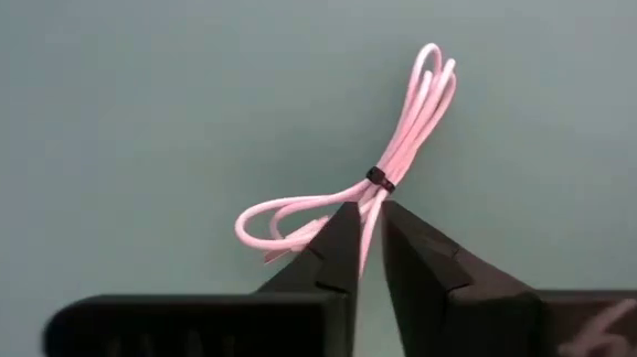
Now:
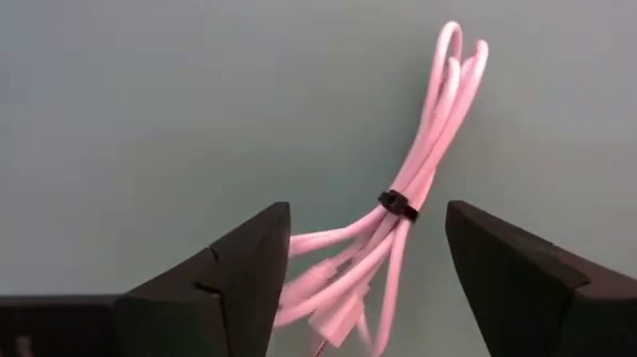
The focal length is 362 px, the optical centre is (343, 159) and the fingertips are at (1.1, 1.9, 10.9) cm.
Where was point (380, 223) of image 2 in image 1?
[365, 191]
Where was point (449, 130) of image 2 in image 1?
[420, 125]
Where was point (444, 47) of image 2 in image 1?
[420, 64]
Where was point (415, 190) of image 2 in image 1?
[392, 168]
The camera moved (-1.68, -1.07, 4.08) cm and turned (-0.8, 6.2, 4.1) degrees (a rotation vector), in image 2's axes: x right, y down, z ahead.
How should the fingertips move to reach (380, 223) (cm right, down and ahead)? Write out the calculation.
Same point in image 1: (365, 191)
Lens distortion: small
With the camera's turn undone = (365, 191) rotated by (0.8, -6.2, -4.1) degrees = (328, 186)
Disparity in x = 328 - 380 = -52 px
Pixels from centre = 328 - 343 = -15 px
Depth = (focal length * move right - pixels from centre * move ahead) / disparity = (362 * (-1.68) - (-15) * 4.08) / (-52) = (-608.16 - (-61.2)) / (-52) = -546.96 / (-52) = 10.5 cm
Right of the camera = (x - centre x) * depth / focal length = (380 - 343) * 10.5 / 362 = 1.1 cm
Down from the camera = (y - centre y) * depth / focal length = (223 - 159) * 10.5 / 362 = 1.9 cm
From the fingertips = (right, down, depth) - fingertips = (1.1, 1.9, 10.5) - (1.1, 1.9, 10.9) = (0.0, 0.0, -0.4) cm
Is that point where the fingertips would close? yes
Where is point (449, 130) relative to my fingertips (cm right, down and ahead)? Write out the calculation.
Same point in image 1: (420, 125)
Lens distortion: small
With the camera's turn undone = (420, 125) rotated by (0.8, -6.2, -4.1) degrees = (377, 117)
Disparity in x = 377 - 449 = -72 px
Pixels from centre = 377 - 343 = 34 px
Depth = (focal length * move right - pixels from centre * move ahead) / disparity = (362 * (-1.68) - 34 * 4.08) / (-72) = (-608.16 - 138.72) / (-72) = -746.88 / (-72) = 10.4 cm
Right of the camera = (x - centre x) * depth / focal length = (449 - 343) * 10.4 / 362 = 3.0 cm
Down from the camera = (y - centre y) * depth / focal length = (130 - 159) * 10.4 / 362 = -0.8 cm
From the fingertips = (right, down, depth) - fingertips = (3.0, -0.8, 10.4) - (1.1, 1.9, 10.9) = (1.9, -2.7, -0.5) cm
Is that point where the fingertips would close? no
